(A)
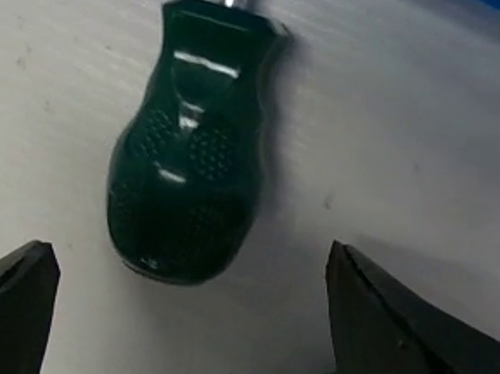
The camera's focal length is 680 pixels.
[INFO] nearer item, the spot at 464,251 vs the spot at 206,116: The spot at 206,116
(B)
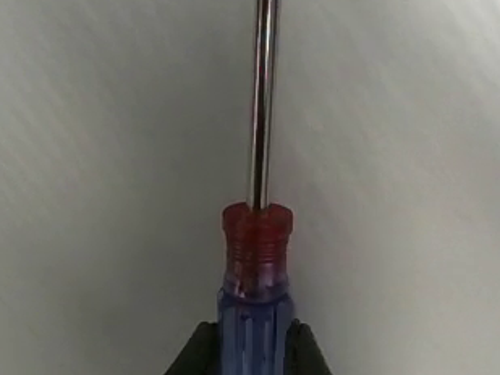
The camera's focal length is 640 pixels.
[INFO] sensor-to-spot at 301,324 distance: 15 cm
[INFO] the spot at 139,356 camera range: 16 cm
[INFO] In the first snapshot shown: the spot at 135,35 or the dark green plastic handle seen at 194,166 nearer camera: The dark green plastic handle seen at 194,166
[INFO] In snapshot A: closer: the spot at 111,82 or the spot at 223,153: The spot at 223,153
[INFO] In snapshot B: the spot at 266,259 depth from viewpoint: 13 cm
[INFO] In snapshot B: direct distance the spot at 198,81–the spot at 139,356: 7 cm
